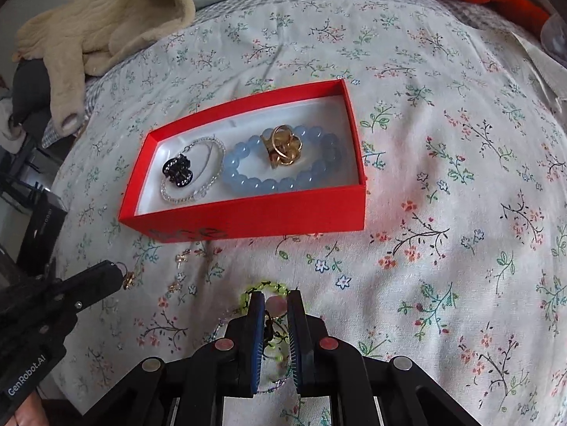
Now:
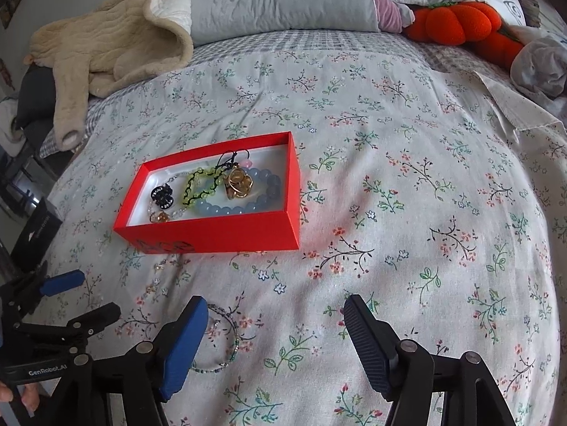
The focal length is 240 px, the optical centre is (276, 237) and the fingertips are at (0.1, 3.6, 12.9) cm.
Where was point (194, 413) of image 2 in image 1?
out of view
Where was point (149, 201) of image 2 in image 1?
[160, 178]
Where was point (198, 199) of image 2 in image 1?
[227, 171]
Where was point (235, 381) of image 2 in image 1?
[294, 402]
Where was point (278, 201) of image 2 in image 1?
[341, 169]
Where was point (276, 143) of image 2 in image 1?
[325, 93]
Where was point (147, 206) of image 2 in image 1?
[160, 186]
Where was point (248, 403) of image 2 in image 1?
out of view
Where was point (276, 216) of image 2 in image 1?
[349, 191]
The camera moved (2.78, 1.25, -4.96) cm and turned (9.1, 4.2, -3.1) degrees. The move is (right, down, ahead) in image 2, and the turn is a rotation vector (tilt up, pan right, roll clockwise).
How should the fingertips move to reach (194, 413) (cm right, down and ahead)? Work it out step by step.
Match in image 1: out of view, so can't triangulate
Depth by eye ≈ 14.6 cm
Right of the camera ≈ -6.5 cm
Down from the camera ≈ 14.1 cm
From the fingertips = (right, down, depth) - fingertips = (-6.5, 14.1, 14.6) - (0.1, 3.6, 12.9) = (-6.6, 10.5, 1.7) cm
Would the fingertips close on that exact spot? no
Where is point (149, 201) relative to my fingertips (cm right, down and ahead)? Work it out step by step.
Match in image 1: (160, 178)
Lens distortion: too large to triangulate
Depth by eye ≈ 23.5 cm
Right of the camera ≈ -14.0 cm
Down from the camera ≈ -3.9 cm
From the fingertips = (right, down, depth) - fingertips = (-14.0, -3.9, 23.5) - (0.1, 3.6, 12.9) = (-14.1, -7.5, 10.6) cm
Would the fingertips close on that exact spot? no
